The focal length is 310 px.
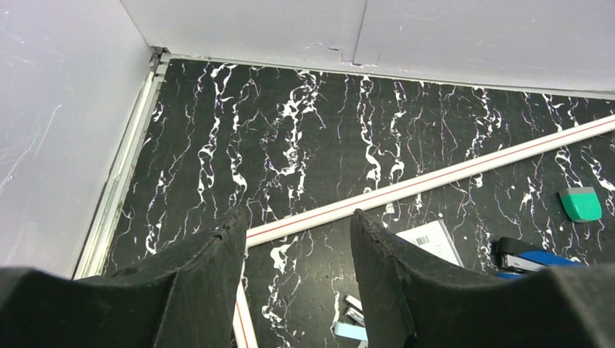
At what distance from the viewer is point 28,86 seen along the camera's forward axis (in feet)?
1.25

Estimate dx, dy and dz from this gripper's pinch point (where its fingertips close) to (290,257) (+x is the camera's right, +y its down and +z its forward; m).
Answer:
(-0.015, 0.101, 0.317)

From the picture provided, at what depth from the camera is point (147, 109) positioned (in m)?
0.57

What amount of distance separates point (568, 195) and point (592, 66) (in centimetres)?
24.1

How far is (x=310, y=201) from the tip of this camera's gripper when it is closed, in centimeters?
34.9

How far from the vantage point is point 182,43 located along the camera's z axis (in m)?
0.59

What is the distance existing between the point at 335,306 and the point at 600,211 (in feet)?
1.42

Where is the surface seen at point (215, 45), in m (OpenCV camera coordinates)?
(-0.163, -0.247, 0.585)

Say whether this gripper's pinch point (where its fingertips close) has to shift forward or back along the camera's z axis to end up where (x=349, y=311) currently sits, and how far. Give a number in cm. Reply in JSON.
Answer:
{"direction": "forward", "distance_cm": 27.3}

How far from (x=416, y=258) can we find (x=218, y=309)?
0.208ft

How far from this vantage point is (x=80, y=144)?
0.48m

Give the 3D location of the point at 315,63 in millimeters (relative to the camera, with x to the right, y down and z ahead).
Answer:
(26, -215, 591)

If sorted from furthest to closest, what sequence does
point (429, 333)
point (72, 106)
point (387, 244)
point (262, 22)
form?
point (262, 22) > point (72, 106) > point (387, 244) > point (429, 333)

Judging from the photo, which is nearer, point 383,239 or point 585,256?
point 383,239

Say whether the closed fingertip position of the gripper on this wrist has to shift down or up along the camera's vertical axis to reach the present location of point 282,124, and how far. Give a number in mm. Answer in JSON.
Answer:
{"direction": "up", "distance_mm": 110}

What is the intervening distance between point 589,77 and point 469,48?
239mm

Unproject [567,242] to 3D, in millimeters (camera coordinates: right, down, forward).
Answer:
(410, 101, 477)

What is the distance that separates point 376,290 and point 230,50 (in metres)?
0.58

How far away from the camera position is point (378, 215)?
19.27 inches

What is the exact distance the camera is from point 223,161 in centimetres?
52.0

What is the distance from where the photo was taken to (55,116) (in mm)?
425

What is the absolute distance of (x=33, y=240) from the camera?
0.41 meters

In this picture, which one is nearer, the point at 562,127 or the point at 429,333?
the point at 429,333

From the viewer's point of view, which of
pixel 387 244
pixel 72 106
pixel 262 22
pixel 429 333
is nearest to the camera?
pixel 429 333

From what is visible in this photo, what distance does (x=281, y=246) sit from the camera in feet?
1.55

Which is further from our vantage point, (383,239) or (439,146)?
(439,146)

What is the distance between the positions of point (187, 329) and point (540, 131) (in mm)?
662
